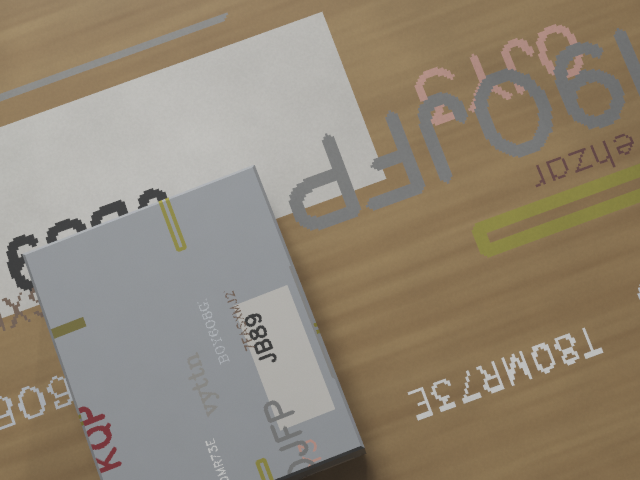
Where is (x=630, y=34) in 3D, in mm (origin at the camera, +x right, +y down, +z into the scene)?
(92, -61, 425)

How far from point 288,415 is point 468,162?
95mm

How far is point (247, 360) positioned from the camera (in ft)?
1.25

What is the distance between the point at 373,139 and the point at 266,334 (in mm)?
73

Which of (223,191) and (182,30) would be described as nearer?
(223,191)

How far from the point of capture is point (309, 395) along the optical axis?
37.9 centimetres

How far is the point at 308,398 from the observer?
1.242ft

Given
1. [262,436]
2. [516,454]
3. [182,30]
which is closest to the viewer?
[262,436]

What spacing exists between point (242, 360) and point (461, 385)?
66mm

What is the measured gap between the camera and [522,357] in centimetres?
40.7

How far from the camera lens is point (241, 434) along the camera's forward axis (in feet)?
1.24

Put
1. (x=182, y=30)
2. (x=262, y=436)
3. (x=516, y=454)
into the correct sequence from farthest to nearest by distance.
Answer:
(x=182, y=30), (x=516, y=454), (x=262, y=436)

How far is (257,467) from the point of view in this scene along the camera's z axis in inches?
14.79

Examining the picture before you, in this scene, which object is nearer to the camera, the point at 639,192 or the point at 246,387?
the point at 246,387

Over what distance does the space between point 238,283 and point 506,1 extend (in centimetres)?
12.1

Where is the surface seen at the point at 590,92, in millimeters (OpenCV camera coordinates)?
(79, -43, 422)

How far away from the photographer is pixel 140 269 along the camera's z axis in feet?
1.27

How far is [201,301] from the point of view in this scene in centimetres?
38.5

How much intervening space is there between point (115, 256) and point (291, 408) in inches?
2.48

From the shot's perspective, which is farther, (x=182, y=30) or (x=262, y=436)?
(x=182, y=30)

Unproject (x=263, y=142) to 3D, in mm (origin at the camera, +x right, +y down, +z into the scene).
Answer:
(-17, -29, 423)

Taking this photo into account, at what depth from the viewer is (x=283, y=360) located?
1.250 feet

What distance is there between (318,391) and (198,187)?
6.5 cm
